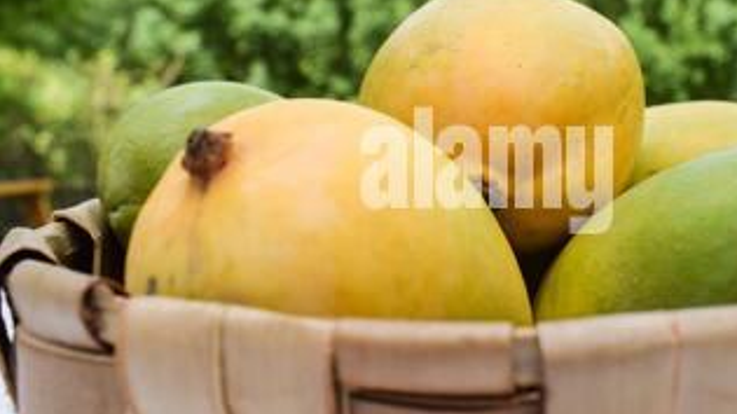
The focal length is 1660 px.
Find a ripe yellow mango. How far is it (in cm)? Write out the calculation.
Pixel: (319, 223)
Opposite edges: (150, 195), (515, 260)
Size in pixels = sqrt((515 - 150)^2 + (260 - 195)^2) = 371 px
Physical size ≈ 10.2 cm
Depth = focal length * physical size / size in pixels = 1660 * 10.2 / 371 = 45.6 cm
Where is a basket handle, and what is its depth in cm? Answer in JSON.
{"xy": [8, 260], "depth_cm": 47.8}
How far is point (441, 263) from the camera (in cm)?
46.4
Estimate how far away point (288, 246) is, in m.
0.45
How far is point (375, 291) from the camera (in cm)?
44.8
